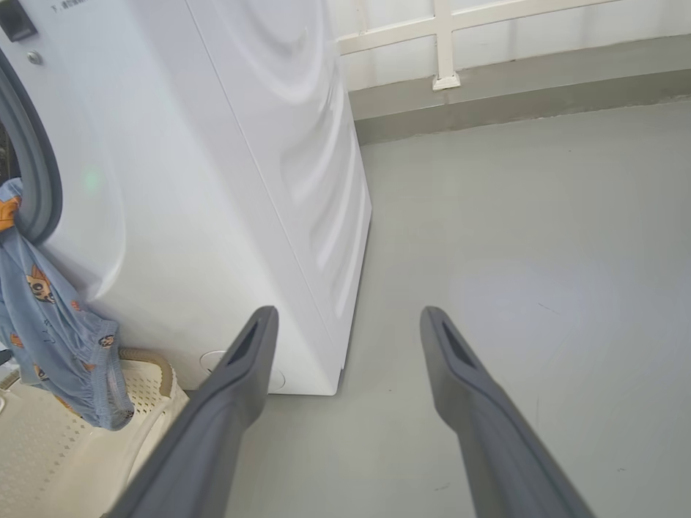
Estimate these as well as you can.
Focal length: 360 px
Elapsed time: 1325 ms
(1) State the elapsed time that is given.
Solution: 1325 ms
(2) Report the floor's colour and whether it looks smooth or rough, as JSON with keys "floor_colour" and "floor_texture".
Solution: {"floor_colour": "grey", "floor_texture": "smooth"}
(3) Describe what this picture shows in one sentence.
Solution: A gripper's two grey fingers point toward a white front-loading laundry machine with a blue patterned garment hanging out of its door over a cream basket.
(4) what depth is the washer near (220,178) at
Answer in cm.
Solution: The depth is 23.0 centimetres.
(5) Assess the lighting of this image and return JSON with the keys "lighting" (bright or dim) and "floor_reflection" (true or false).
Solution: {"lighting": "bright", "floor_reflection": true}
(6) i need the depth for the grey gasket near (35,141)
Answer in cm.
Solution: Estimated at 24.6 centimetres.
